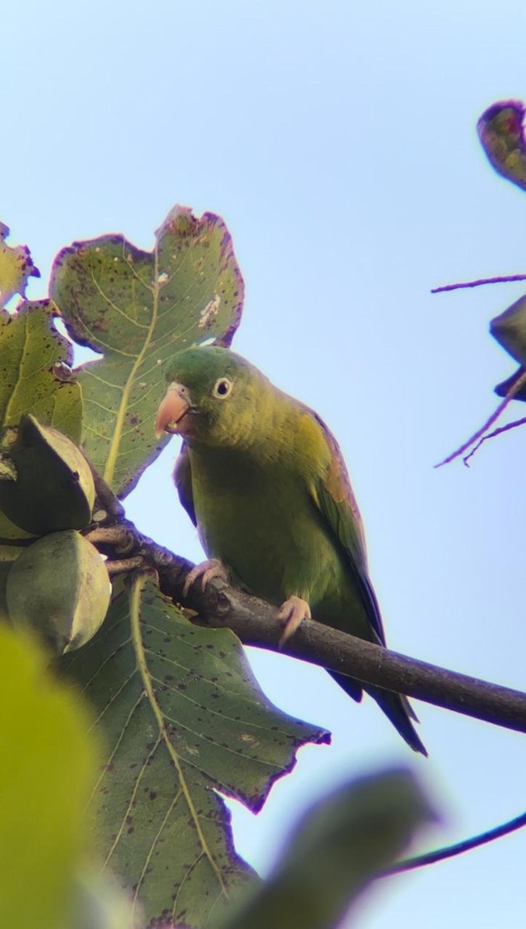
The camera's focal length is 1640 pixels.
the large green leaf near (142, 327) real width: 3 inches
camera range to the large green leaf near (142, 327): 25 inches
